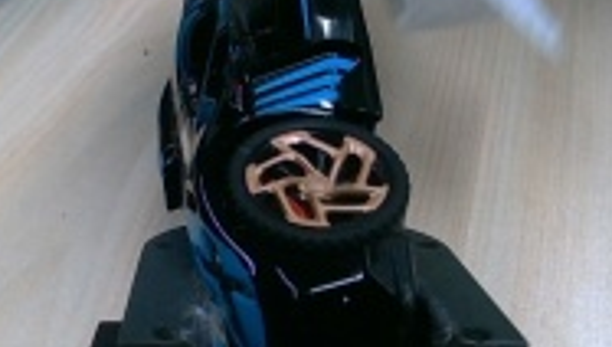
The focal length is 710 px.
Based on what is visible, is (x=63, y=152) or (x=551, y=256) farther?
(x=63, y=152)

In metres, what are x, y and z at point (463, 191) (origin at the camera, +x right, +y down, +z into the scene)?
(0.037, 0.005, 0.175)

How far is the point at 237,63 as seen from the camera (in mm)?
110

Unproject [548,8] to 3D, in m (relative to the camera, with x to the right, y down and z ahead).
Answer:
(0.072, -0.049, 0.229)

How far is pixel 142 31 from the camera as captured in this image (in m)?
0.223

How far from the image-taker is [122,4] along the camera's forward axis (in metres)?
0.234

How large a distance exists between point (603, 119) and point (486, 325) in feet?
0.441

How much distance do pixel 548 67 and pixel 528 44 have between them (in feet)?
0.035

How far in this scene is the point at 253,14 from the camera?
11.8 cm

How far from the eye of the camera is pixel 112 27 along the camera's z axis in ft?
0.734

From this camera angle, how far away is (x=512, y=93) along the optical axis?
0.200m

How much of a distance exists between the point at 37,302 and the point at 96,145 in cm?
5.1

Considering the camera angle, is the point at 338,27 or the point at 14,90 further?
the point at 14,90

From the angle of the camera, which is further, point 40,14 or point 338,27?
point 40,14

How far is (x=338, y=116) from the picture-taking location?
102 millimetres

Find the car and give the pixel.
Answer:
(286, 188)

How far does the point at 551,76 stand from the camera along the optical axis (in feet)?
0.673

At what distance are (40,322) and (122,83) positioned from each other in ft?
0.269
